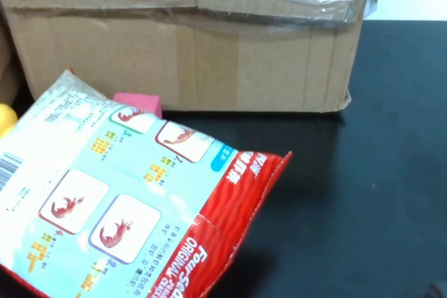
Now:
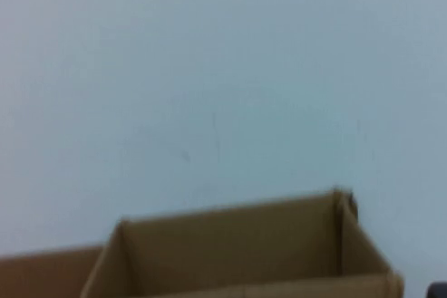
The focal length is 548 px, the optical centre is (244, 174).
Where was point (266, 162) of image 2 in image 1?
out of view
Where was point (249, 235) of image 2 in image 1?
out of view
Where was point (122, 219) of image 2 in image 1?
out of view
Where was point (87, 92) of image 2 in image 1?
out of view
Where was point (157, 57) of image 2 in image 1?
out of view
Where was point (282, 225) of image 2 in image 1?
out of view
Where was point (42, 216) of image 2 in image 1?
out of view
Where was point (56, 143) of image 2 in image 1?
out of view
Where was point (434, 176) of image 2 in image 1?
out of view
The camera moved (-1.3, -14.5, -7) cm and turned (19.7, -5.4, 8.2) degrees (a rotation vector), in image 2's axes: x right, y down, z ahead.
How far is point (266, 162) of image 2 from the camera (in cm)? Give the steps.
In image 1: out of view, so can't triangulate
Depth by eye: about 65.1 cm
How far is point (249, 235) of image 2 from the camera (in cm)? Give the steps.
In image 1: out of view, so can't triangulate
Depth by eye: about 65.5 cm
